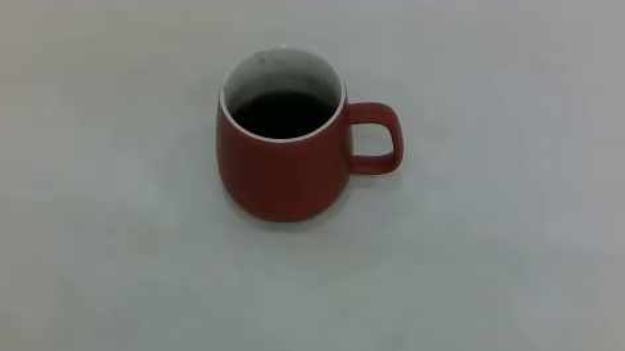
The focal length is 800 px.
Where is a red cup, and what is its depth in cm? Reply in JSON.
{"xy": [281, 179], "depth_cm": 50.7}
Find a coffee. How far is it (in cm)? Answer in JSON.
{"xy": [276, 114], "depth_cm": 54.5}
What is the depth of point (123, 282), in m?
0.54
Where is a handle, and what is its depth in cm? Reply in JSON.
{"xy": [360, 113], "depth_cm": 51.4}
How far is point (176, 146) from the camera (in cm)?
59.5
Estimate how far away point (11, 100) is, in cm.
61.7
